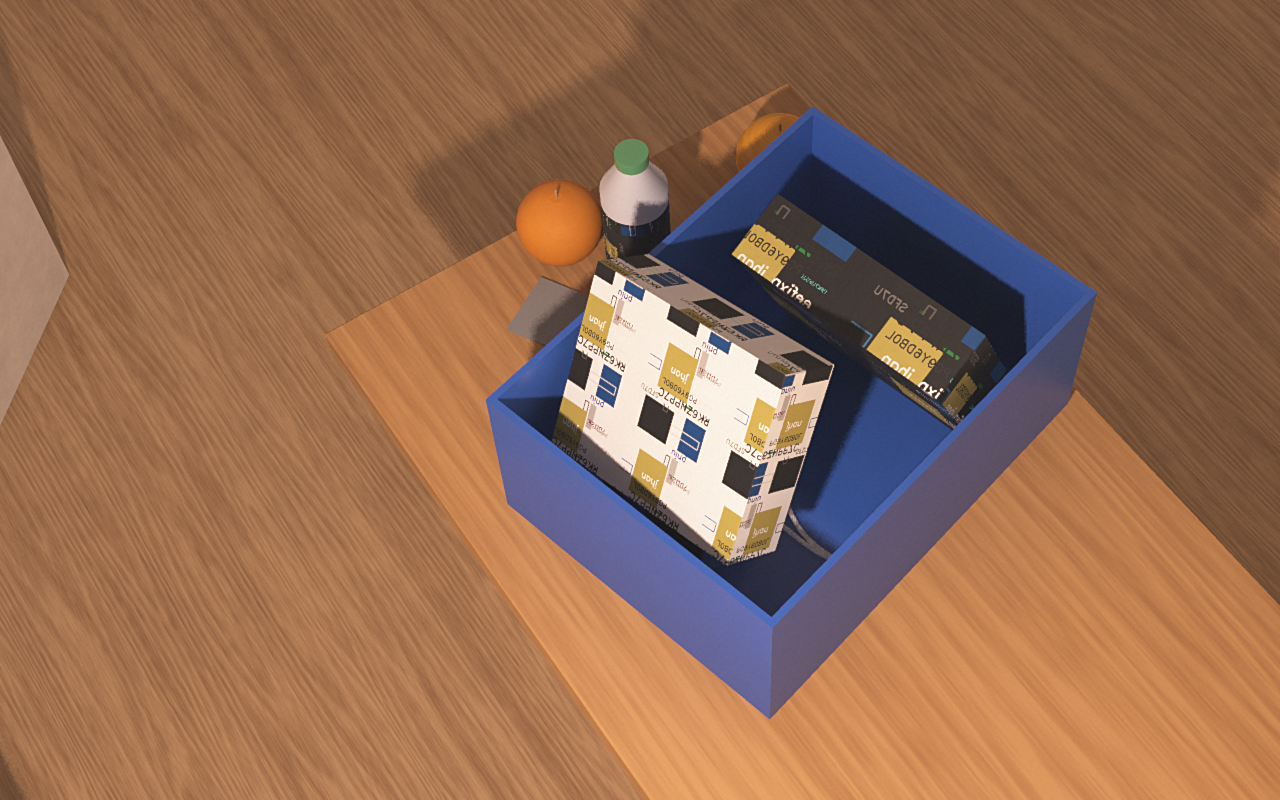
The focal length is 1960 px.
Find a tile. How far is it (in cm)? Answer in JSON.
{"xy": [547, 311], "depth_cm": 179.8}
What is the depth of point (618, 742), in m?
1.574
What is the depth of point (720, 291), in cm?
176.2
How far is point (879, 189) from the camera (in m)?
1.698
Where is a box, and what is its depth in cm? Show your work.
Position in the image: (870, 313)
Opposite edges: (751, 228), (986, 395)
Apparent size = sqrt((986 - 751)^2 + (395 - 228)^2) = 288 px
Actual size: about 23.8 cm
Distance = focal length * actual size / apparent size = 1960 * 23.8 / 288 = 162.0 cm
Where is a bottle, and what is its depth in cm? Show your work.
Position in the image: (634, 202)
Opposite edges: (601, 201), (668, 194)
Apparent size = sqrt((668 - 601)^2 + (201 - 194)^2) = 67 px
Actual size: about 5.9 cm
Distance = focal length * actual size / apparent size = 1960 * 5.9 / 67 = 172.6 cm
